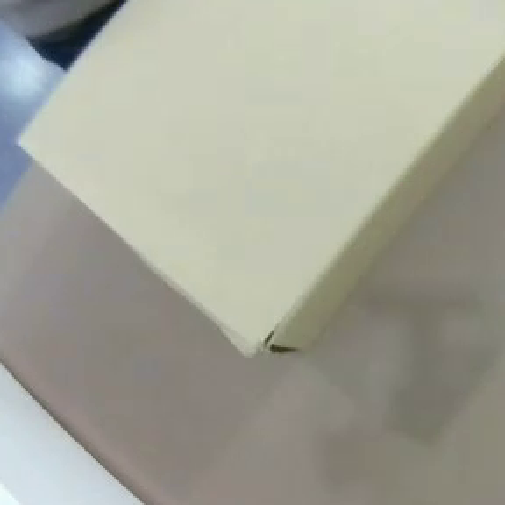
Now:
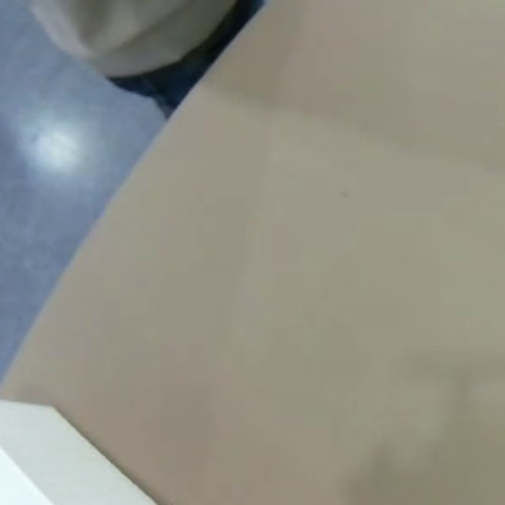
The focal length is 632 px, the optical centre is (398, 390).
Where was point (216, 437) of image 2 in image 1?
[152, 384]
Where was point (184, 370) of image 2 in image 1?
[121, 313]
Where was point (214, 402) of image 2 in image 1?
[151, 347]
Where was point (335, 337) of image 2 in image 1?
hidden
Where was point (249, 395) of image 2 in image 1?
[187, 341]
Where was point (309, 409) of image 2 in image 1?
[249, 358]
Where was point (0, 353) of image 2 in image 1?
out of view
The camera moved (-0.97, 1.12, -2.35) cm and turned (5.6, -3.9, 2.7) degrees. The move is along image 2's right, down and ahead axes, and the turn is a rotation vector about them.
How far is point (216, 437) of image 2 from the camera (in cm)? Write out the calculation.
In image 1: (152, 384)
Lens distortion: too large to triangulate
Estimated depth ≈ 49.0 cm
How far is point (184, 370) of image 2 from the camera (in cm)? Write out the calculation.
In image 1: (121, 313)
Lens distortion: too large to triangulate
Estimated depth ≈ 49.4 cm
